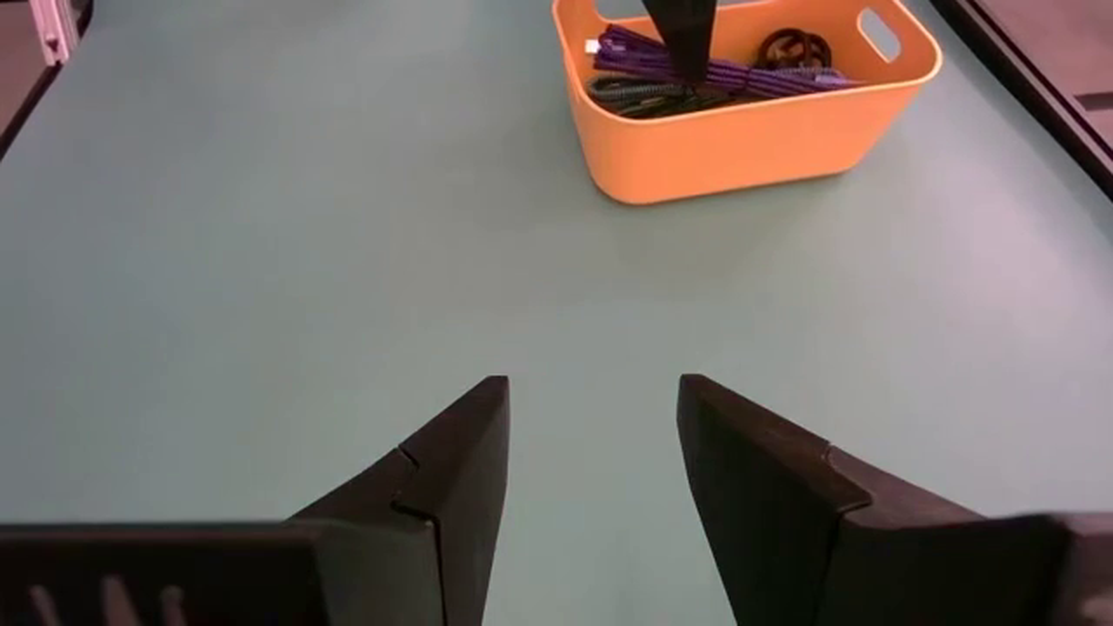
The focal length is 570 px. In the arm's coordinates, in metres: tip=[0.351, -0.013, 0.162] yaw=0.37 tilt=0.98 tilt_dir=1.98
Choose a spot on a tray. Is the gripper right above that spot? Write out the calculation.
Tray: at (748, 141)
Where the gripper would land: (602, 573)
Gap right in the image ~ 0.090 m
Gap up in the image ~ 0.207 m
Image right, in the arm's axes = (cos(yaw), sin(yaw)) = (cos(0.37), sin(0.37)) = (0.932, 0.362)
Image up, in the arm's axes = (-sin(yaw), cos(yaw)) = (-0.362, 0.932)
Move = gap right * image right + gap up * image up = 0.090 * (0.932, 0.362) + 0.207 * (-0.362, 0.932) = (0.009, 0.226) m
Target = tip + move = (0.351, -0.013) + (0.009, 0.226) = (0.360, 0.213) m
Length of the move = sqrt(0.009**2 + 0.226**2) = 0.226 m
Lined up (within 0.02 m)? 0.226 >= 0.02, so no
